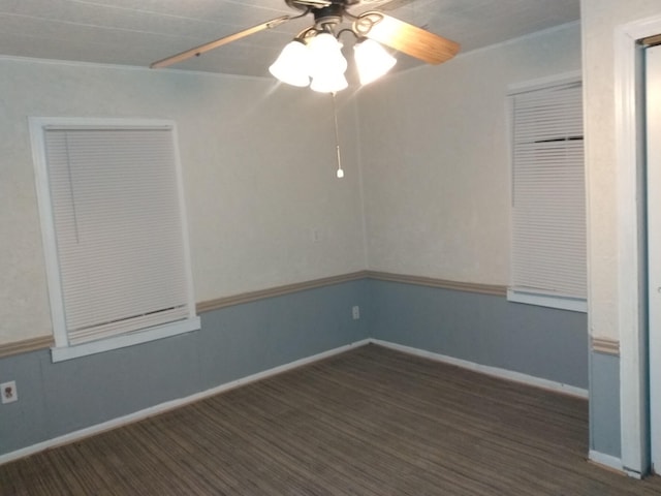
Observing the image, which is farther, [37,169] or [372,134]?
[372,134]

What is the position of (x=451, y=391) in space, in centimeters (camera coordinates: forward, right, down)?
(380, 87, 102)

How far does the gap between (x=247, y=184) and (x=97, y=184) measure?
3.70ft

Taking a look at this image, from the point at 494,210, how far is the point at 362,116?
1586 mm

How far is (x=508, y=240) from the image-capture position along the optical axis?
12.5ft

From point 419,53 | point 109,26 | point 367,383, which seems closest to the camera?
point 419,53

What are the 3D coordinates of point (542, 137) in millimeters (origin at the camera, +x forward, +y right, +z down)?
(3508, 1398, -725)

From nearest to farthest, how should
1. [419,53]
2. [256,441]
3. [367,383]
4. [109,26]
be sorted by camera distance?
[419,53]
[109,26]
[256,441]
[367,383]

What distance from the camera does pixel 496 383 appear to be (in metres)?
3.86

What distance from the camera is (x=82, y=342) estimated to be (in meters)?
3.45

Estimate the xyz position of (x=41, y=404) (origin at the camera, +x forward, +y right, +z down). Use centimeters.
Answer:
(332, -180, 98)

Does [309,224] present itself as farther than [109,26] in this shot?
Yes

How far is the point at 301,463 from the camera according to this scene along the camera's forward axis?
9.78ft

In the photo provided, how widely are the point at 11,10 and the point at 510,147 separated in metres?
3.01

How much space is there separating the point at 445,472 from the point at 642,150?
1.85 metres

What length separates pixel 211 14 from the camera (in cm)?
264

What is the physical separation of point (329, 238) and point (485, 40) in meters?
2.04

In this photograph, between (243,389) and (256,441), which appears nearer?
(256,441)

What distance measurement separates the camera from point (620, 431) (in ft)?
8.60

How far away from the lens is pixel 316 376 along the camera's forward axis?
4.29 meters

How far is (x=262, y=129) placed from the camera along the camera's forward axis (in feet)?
14.0

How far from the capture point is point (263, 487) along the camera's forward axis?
2.78m

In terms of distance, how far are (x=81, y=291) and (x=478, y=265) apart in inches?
110
